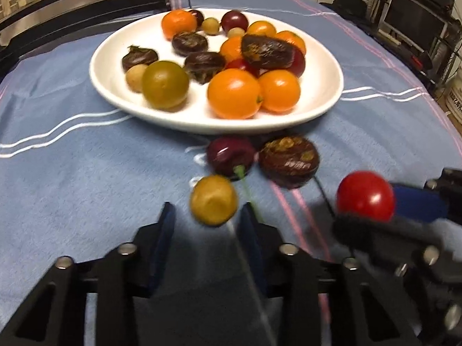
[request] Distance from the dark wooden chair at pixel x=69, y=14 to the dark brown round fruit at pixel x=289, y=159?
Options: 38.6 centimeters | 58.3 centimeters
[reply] 38.6 centimeters
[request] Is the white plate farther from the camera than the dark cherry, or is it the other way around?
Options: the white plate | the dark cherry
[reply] the white plate
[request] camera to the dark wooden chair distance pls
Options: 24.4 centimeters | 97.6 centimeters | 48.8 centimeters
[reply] 24.4 centimeters
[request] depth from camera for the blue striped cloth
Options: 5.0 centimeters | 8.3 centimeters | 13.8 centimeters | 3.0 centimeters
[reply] 13.8 centimeters
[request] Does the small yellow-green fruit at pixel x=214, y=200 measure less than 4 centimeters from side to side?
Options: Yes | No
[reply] Yes
